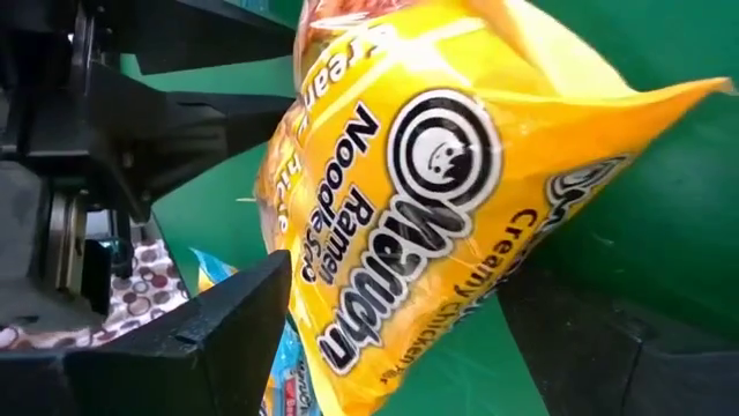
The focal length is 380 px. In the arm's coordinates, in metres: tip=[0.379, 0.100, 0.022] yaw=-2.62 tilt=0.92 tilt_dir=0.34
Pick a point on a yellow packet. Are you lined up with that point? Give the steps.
Yellow packet: pixel (404, 218)
Where the gripper would land, going straight down: (404, 272)
Offset right in the picture ≈ 0.017 m
Offset up in the picture ≈ 0.022 m
Picture right, in the arm's axes = (cos(yaw), sin(yaw)) = (cos(-2.62), sin(-2.62)) = (-0.867, -0.498)
Picture up, in the arm's axes = (-sin(yaw), cos(yaw)) = (0.498, -0.867)
Move = offset right * picture right + offset up * picture up = 0.017 * (-0.867, -0.498) + 0.022 * (0.498, -0.867) = (-0.004, -0.028) m
Target = tip + move = (0.379, 0.100) + (-0.004, -0.028) = (0.375, 0.072) m
Length of the move = sqrt((-0.004)^2 + (-0.028)^2) = 0.028 m
Lined up (within 0.02 m)? 0.028 >= 0.02, so no
